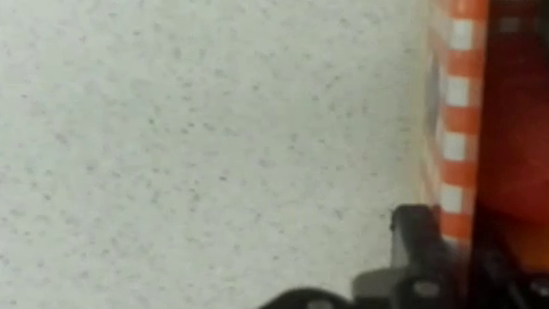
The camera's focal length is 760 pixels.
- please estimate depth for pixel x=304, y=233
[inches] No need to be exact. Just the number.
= 12
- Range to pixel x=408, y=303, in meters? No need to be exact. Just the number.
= 0.12
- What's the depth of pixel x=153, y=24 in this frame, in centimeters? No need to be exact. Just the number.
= 27
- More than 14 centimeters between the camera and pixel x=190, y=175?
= yep
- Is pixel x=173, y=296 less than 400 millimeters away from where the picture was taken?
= yep
